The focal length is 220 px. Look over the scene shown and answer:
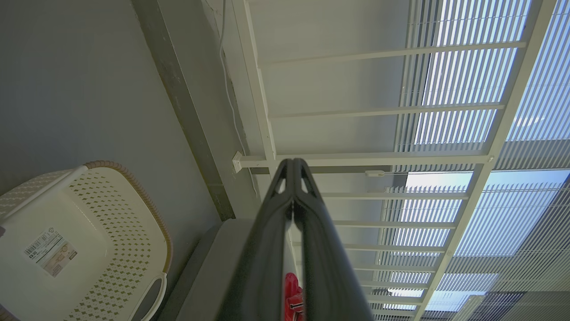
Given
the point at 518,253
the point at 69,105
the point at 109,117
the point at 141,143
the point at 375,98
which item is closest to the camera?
the point at 69,105

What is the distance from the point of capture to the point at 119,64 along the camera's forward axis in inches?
19.79

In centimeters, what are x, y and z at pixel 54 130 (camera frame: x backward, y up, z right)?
(-37.0, 4.1, -41.8)

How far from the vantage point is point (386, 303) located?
1.381 metres

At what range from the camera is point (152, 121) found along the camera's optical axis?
1.973ft

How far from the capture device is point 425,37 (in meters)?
0.734

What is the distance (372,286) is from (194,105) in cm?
145.3

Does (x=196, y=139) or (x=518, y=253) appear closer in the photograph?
(x=196, y=139)

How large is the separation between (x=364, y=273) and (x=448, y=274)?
54.7cm

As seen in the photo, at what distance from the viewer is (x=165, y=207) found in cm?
64.2

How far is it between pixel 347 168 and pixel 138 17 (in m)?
1.001

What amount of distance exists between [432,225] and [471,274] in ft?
2.194

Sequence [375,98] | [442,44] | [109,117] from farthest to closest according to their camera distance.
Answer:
[375,98]
[442,44]
[109,117]

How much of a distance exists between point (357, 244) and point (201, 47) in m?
1.201

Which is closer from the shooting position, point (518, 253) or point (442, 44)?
point (442, 44)

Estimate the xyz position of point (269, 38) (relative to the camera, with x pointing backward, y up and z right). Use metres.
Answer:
(-0.898, 0.480, -0.066)

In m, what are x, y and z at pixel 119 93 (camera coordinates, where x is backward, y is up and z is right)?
(-0.503, 0.142, -0.395)

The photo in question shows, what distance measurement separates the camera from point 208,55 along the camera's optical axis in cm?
76.6

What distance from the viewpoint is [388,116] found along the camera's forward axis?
1.005 m

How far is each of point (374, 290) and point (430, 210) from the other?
0.745m

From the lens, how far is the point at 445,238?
1.082 metres

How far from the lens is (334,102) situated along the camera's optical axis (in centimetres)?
101.2

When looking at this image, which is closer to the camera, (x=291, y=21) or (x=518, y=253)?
(x=291, y=21)
